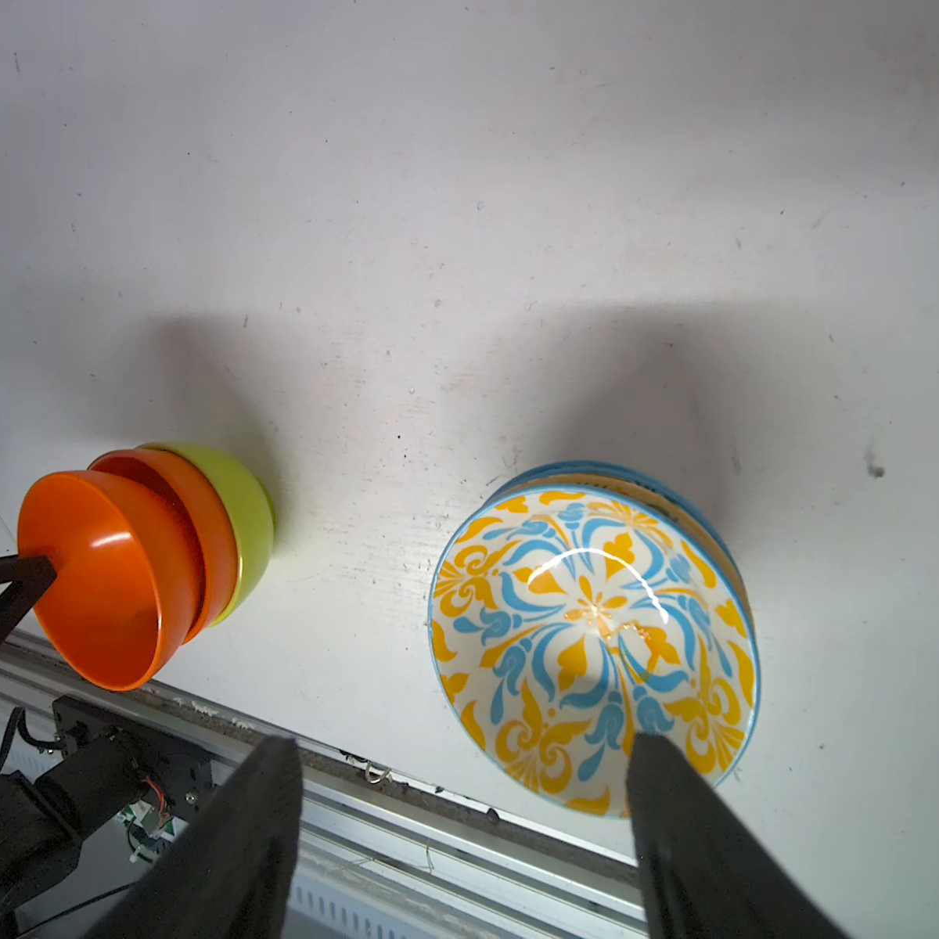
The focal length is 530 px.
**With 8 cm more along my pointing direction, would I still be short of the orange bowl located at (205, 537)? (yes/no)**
yes

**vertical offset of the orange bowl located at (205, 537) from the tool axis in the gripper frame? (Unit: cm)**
The TCP, moving up or down in the gripper's frame to center on the orange bowl located at (205, 537), needs to go 7.0 cm down.

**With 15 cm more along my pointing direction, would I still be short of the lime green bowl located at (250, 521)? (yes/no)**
yes

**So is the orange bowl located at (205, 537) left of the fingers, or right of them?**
Confirmed: left.

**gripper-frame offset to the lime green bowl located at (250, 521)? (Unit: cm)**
It's 12.8 cm to the left, 8.1 cm down and 20.4 cm forward in the gripper's frame.

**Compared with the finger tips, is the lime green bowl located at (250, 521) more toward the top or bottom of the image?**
The lime green bowl located at (250, 521) is nearer the top of the image than the finger tips.

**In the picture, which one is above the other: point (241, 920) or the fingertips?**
In the picture, the fingertips are above point (241, 920).

